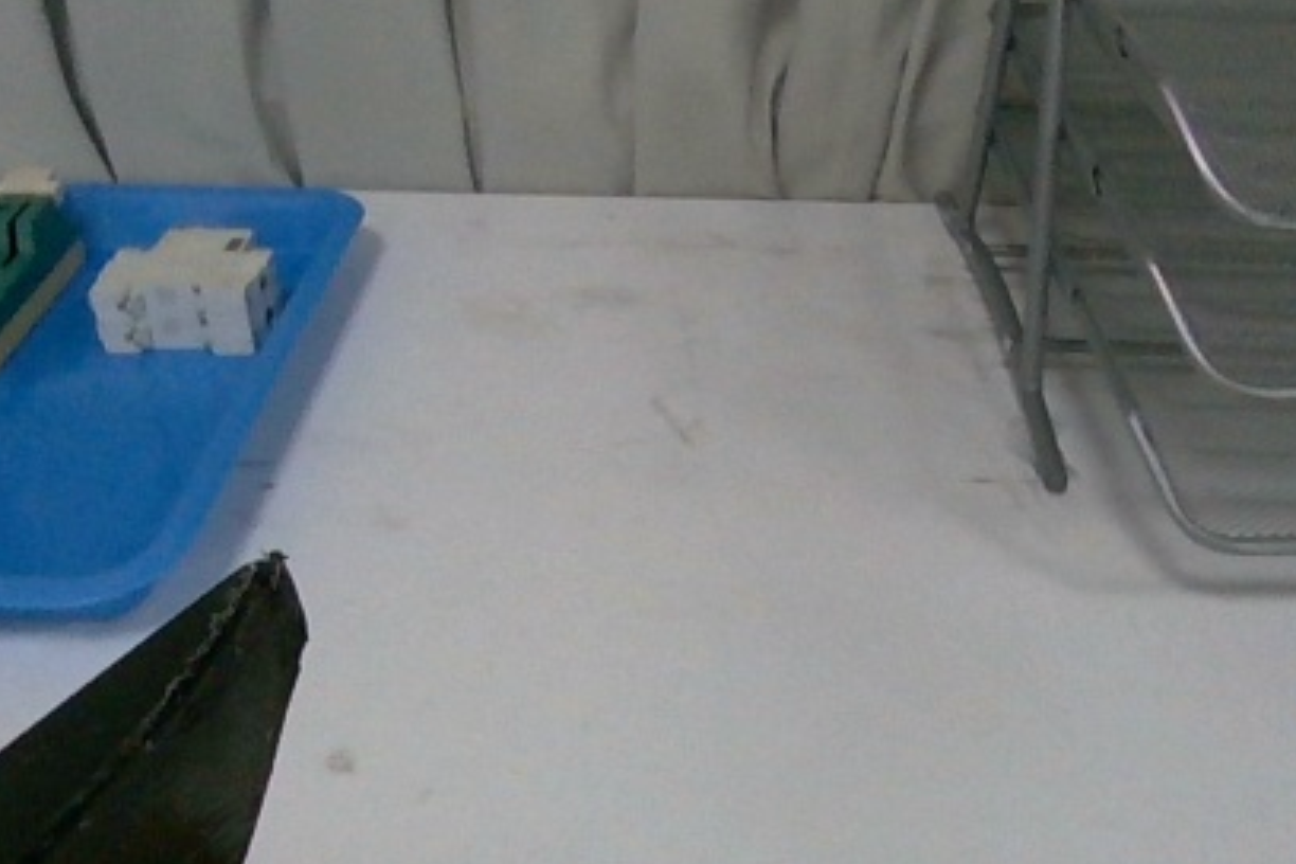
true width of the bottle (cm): no bottle in view
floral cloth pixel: not in the image
pixel of the white boxy breaker: (185, 297)
